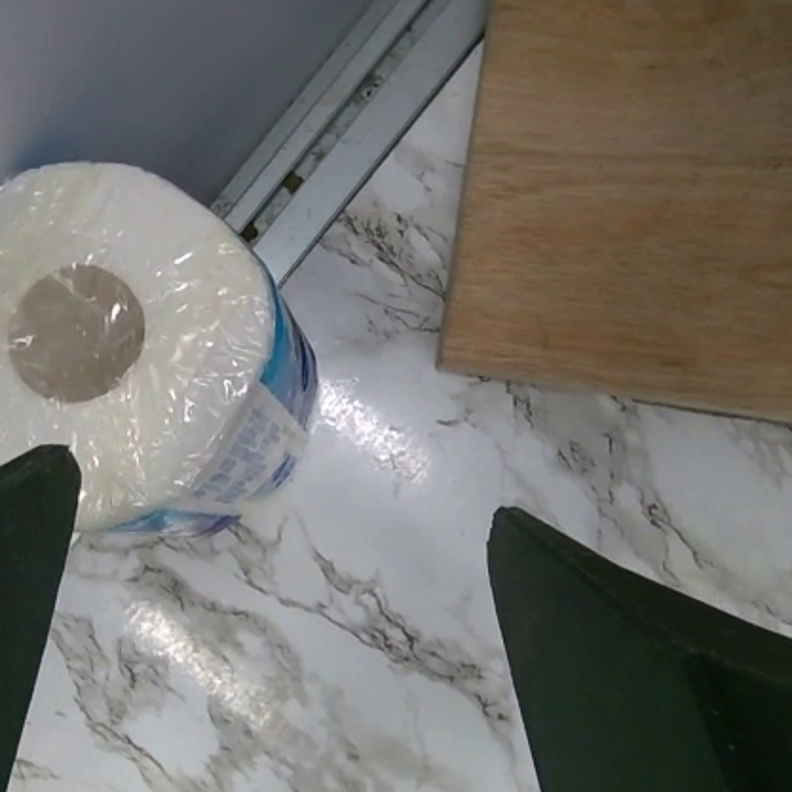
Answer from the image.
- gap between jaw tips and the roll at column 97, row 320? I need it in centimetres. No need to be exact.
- Distance is 9 cm.
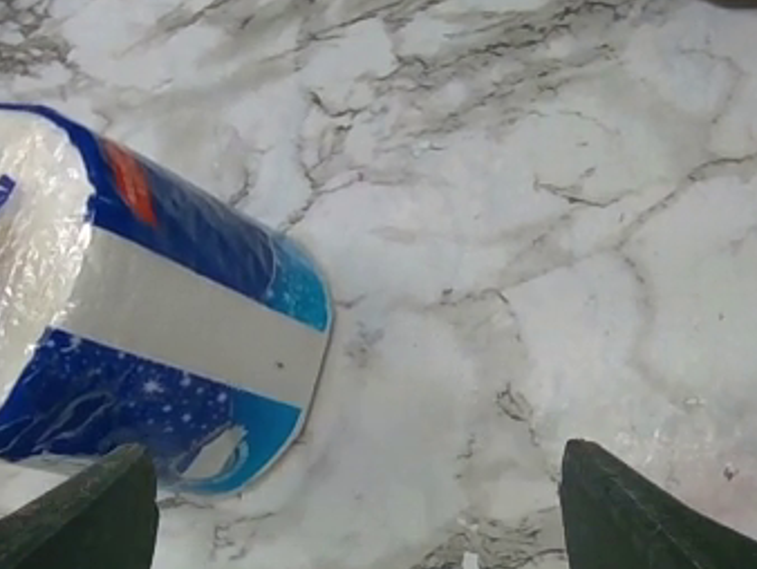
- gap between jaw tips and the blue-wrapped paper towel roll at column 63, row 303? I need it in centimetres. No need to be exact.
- Distance is 11 cm.
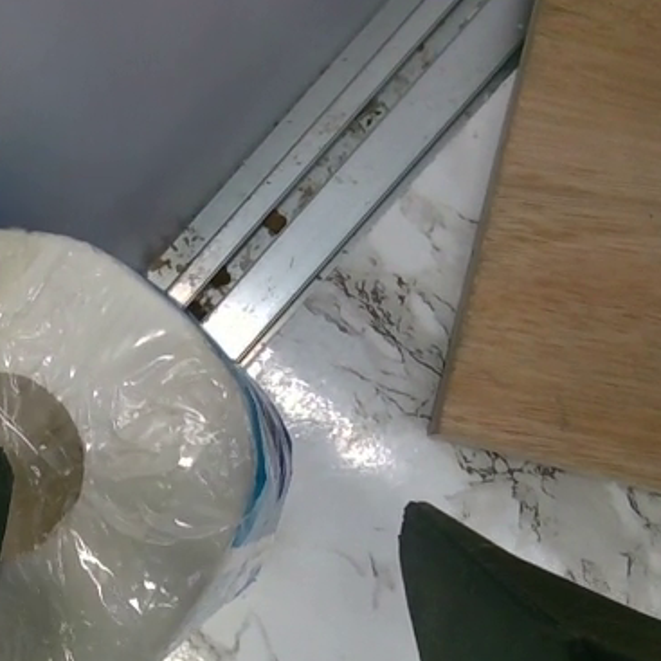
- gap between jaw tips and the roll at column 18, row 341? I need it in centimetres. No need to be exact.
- Distance is 5 cm.
